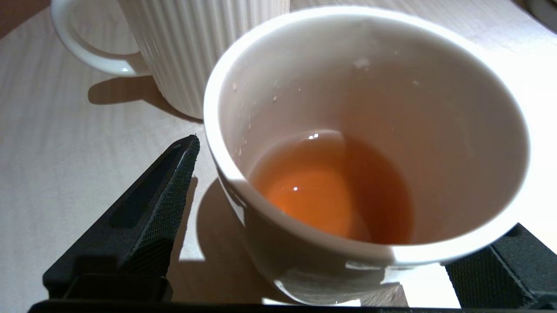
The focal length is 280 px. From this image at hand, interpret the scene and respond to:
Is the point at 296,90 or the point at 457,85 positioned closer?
the point at 457,85

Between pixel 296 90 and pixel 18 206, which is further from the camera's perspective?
pixel 18 206

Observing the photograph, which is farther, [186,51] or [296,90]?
[186,51]

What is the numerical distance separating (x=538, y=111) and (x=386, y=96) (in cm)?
18.1

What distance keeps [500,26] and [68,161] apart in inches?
15.43

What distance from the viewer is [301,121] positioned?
0.133m

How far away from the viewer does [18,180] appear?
0.167m

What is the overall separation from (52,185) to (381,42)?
0.191 metres

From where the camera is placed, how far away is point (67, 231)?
151 mm

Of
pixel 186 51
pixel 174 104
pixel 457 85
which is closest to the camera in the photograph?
pixel 457 85

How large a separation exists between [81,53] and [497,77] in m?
0.195

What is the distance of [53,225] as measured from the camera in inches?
6.00

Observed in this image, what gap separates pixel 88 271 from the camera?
0.065 metres

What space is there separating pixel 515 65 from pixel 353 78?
0.729ft

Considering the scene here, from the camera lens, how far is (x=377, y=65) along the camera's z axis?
0.350 feet

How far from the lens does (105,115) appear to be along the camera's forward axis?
0.640 feet

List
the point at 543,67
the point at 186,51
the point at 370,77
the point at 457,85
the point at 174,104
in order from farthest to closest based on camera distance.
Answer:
the point at 543,67 > the point at 174,104 > the point at 186,51 > the point at 370,77 > the point at 457,85

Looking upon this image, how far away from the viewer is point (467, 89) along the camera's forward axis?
0.288 ft

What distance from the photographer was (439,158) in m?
0.101

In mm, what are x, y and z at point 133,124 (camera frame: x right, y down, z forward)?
(-98, -24, 191)

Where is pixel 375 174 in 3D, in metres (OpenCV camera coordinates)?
(0.046, 0.007, 0.132)

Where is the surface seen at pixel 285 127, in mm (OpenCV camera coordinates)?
(4, -15, 132)

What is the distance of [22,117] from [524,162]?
269mm
